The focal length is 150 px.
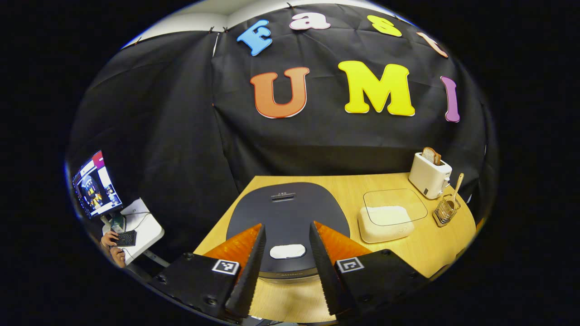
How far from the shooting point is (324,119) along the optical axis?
0.597 meters

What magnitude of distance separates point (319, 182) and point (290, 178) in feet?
0.552

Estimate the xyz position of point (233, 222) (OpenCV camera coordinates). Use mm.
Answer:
(-103, 121, 231)

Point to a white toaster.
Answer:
(429, 174)

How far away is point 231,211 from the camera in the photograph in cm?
53.8

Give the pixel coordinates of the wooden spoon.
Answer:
(459,182)

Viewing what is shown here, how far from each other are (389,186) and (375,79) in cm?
53.0

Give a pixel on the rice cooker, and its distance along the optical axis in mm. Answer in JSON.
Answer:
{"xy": [287, 218], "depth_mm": 225}

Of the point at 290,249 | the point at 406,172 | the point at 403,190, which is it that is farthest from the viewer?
the point at 406,172

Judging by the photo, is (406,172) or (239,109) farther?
(239,109)

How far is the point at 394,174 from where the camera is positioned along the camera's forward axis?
0.588m

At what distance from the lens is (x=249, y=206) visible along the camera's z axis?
0.272 meters

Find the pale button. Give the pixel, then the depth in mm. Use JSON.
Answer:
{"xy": [287, 251], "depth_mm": 159}

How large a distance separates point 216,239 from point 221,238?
1.9 centimetres

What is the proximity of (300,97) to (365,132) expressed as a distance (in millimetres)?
346

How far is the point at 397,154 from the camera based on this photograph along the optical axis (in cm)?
53.2

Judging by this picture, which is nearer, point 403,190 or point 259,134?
point 403,190

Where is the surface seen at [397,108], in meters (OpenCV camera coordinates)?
(0.457, -0.271, 0.435)

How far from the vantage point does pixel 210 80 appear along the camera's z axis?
0.665m

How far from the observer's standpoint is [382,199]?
44.3 cm

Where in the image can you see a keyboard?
(124,237)

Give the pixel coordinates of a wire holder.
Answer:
(445, 213)

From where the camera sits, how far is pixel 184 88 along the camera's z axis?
1.796ft
